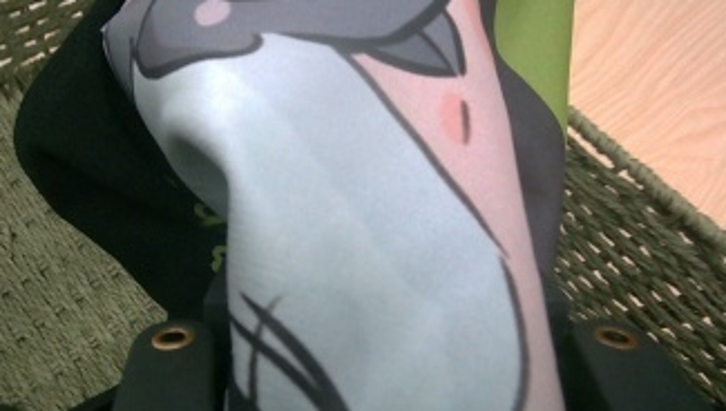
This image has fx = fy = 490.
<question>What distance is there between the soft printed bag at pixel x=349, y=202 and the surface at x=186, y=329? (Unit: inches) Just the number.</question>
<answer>1.3</answer>
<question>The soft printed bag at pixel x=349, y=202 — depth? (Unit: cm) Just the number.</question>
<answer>6.4</answer>
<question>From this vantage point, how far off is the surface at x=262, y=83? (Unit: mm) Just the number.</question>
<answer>66</answer>
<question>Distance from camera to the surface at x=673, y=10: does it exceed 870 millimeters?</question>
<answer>No</answer>
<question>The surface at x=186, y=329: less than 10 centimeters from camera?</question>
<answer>Yes</answer>
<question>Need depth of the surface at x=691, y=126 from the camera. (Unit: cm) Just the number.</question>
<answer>37.5</answer>
